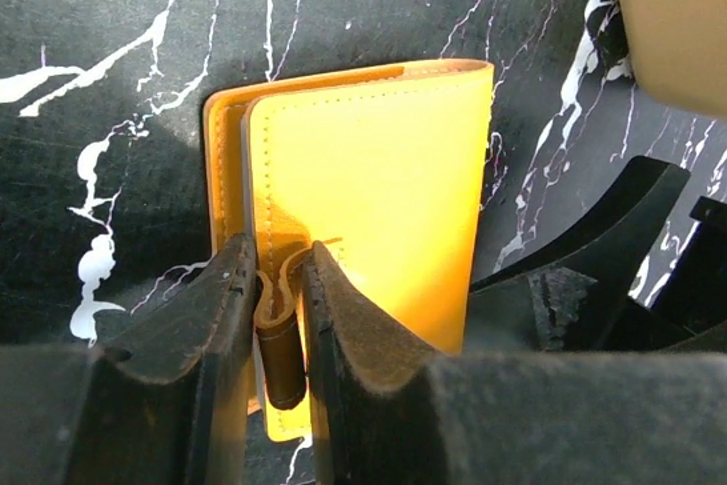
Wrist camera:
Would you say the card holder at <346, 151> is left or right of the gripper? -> right
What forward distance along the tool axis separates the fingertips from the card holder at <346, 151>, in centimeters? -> about 1.6 cm
